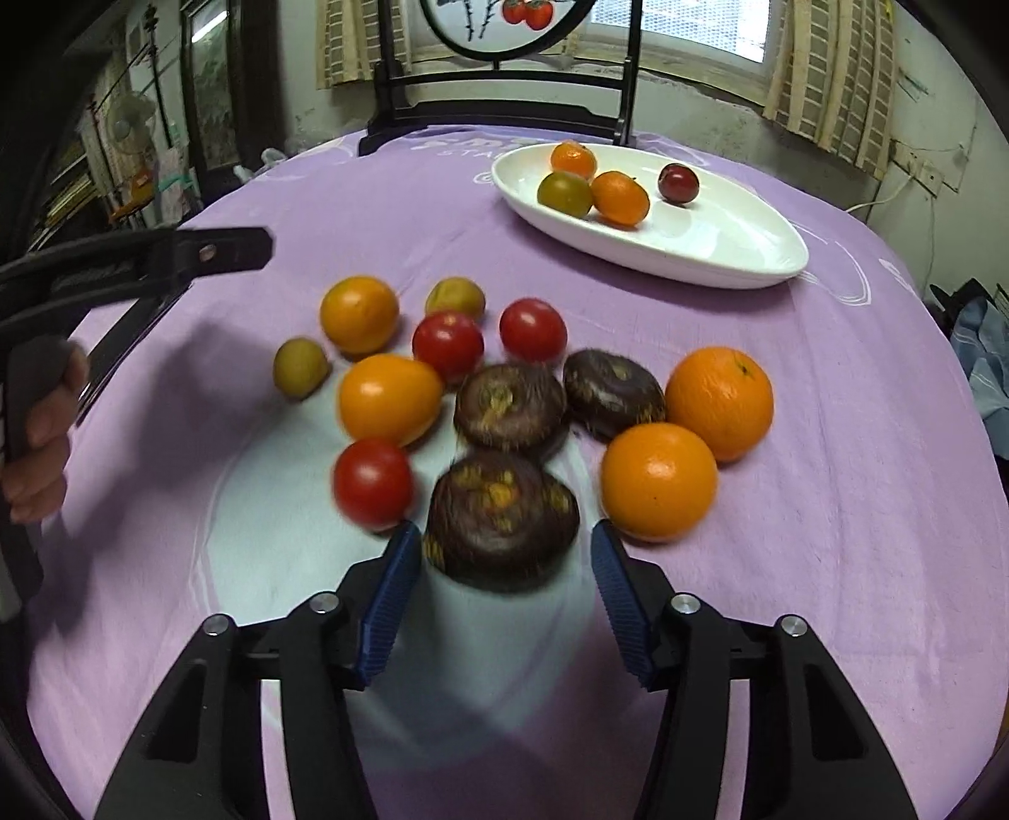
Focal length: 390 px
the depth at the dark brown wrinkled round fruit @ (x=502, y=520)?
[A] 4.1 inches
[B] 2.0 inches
[A]
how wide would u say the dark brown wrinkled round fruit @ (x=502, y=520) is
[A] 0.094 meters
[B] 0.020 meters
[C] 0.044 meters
[C]
